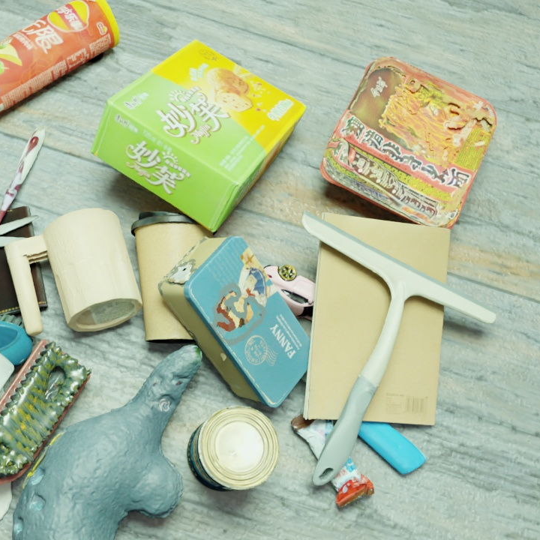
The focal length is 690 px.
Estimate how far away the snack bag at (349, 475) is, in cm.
70.9
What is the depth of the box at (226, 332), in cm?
69.0
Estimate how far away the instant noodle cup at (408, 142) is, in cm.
79.8
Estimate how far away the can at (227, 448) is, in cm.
66.1
